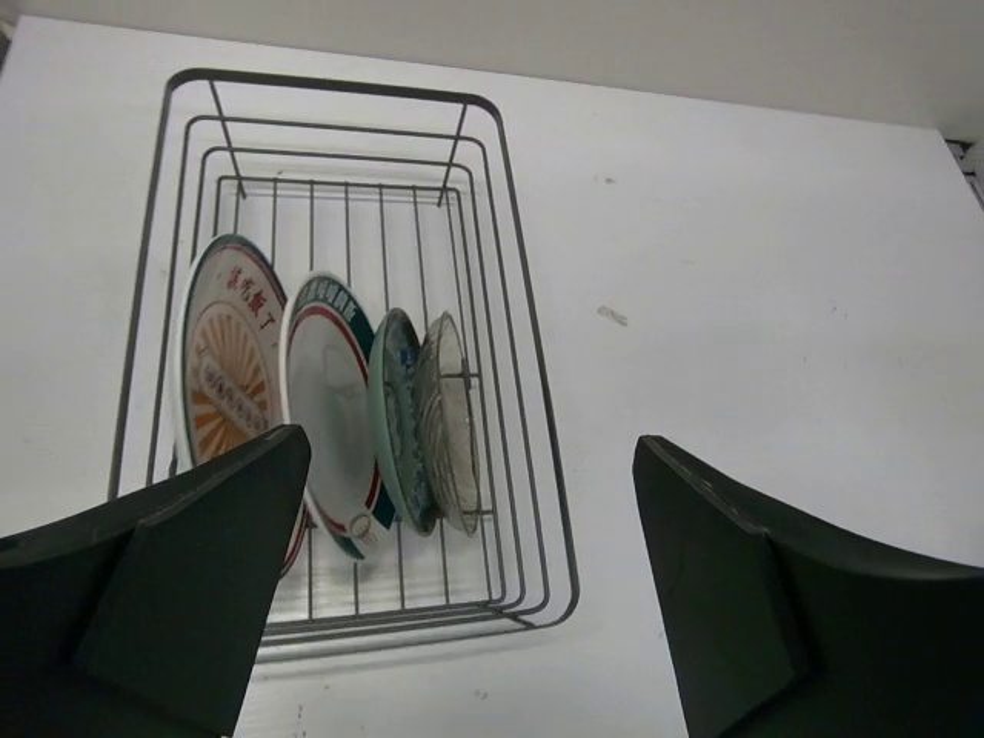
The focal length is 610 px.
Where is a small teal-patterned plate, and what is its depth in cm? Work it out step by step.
Pixel: (397, 449)
Edges: (387, 314), (410, 524)
Size in the image = √((410 − 387)² + (524 − 314)²) = 211 px
Physical size ≈ 12.8 cm
Distance from the camera = focal length × physical size / size in the image = 610 × 12.8 / 211 = 37.0 cm
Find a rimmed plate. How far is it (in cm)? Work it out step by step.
Pixel: (326, 331)
Edges: (316, 272), (350, 556)
Size in the image = √((350 − 316)² + (556 − 272)²) = 286 px
Physical size ≈ 16.5 cm
Distance from the camera = focal length × physical size / size in the image = 610 × 16.5 / 286 = 35.2 cm
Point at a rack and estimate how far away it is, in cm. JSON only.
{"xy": [299, 165], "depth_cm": 55.9}
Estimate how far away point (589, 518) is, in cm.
48.1
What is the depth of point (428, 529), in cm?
39.4
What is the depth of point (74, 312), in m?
0.456
